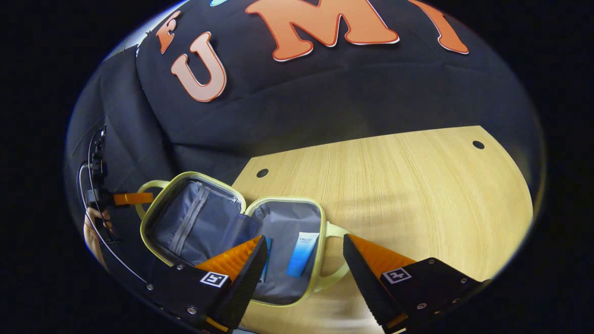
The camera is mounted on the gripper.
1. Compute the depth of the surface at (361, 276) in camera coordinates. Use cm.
8.5 cm.
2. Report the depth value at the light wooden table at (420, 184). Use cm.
32.2 cm.
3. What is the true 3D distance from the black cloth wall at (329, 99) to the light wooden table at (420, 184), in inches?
14.8 in.
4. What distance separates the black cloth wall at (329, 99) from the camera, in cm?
44.6 cm.
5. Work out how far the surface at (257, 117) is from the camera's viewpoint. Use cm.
54.7 cm.
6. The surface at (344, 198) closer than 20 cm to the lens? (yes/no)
No.
